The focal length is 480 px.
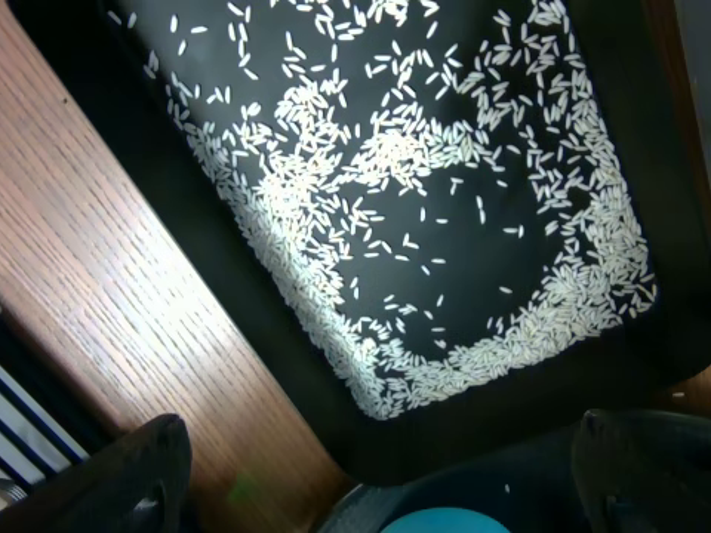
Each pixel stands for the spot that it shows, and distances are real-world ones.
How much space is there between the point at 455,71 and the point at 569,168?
0.214ft

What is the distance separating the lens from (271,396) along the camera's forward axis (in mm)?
274

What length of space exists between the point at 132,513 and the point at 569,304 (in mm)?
208

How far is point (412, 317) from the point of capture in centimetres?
24.0

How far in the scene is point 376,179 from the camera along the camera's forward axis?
214mm

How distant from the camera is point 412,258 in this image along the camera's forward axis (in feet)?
0.746

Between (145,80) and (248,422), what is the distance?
0.614 ft

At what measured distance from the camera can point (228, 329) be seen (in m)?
0.259

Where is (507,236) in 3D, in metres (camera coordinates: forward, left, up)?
(0.220, -0.071, 0.014)

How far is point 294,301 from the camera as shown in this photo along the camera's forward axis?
24.0 cm

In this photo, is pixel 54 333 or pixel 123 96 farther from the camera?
pixel 54 333

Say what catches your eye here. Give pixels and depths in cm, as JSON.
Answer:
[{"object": "rice", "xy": [422, 193], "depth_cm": 21.5}]

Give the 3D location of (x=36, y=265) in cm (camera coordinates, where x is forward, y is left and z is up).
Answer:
(25.1, 16.1, 0.0)

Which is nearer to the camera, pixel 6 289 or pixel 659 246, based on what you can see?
pixel 659 246

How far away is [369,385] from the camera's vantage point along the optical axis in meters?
0.258

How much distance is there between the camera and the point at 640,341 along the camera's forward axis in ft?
0.746

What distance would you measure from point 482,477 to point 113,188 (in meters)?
0.249

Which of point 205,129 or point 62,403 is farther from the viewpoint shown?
point 62,403
